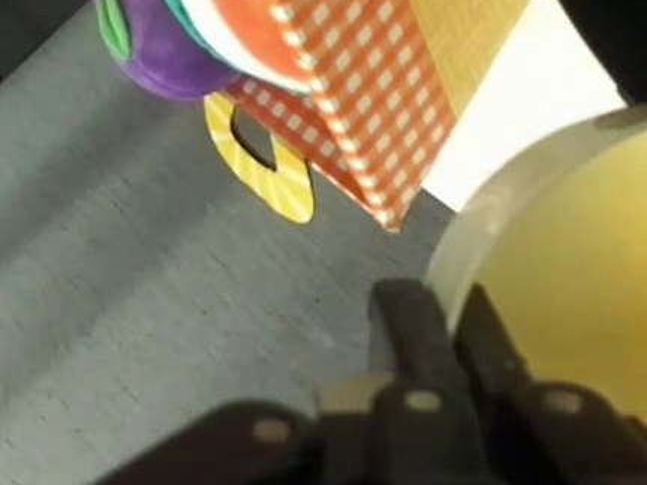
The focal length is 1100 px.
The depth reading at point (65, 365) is one hundred thirty-nine centimetres.
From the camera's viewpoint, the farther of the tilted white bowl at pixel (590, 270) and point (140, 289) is point (140, 289).
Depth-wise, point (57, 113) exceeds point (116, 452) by twenty-eight centimetres.
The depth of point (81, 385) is one hundred thirty-seven centimetres.
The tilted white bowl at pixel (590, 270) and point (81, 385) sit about one hundred twenty-five centimetres from each other.
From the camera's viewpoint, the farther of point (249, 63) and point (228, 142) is point (228, 142).
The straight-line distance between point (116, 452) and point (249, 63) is one hundred three centimetres.
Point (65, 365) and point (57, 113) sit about forty-one centimetres from each other.
